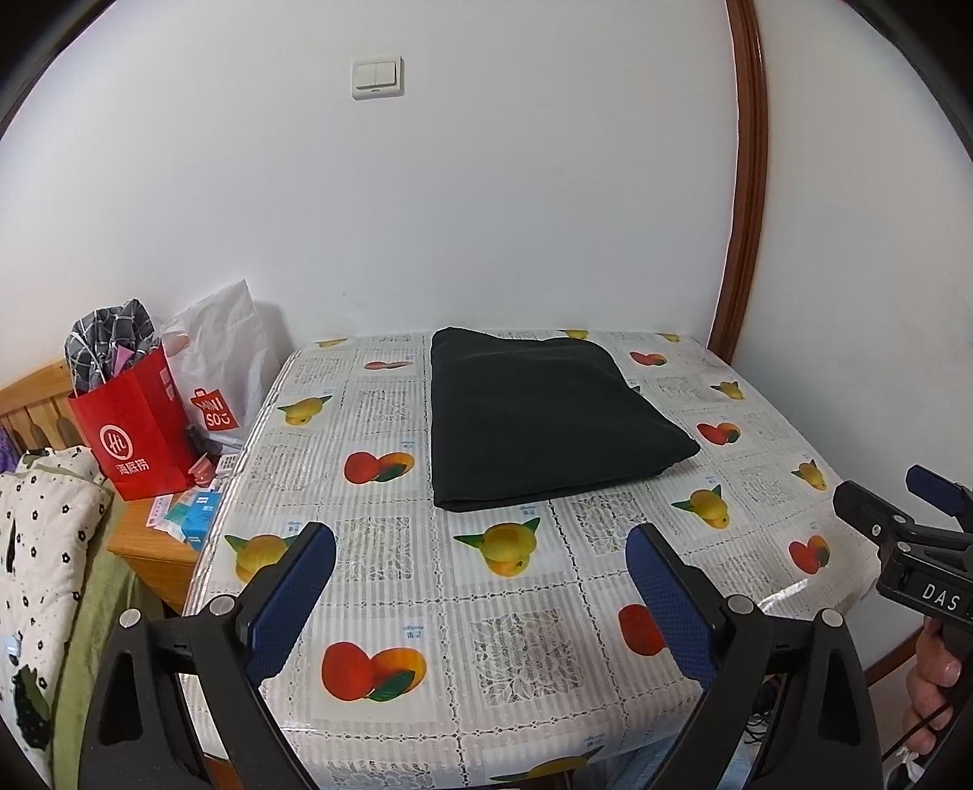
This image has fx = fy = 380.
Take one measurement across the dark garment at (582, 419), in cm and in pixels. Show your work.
True size ≈ 27.3 cm
Endpoints: (432, 419), (666, 419)
Size in pixels = 666 − 432 = 234 px
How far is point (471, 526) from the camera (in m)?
0.358
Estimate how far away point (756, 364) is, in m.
0.717
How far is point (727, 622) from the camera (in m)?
0.062
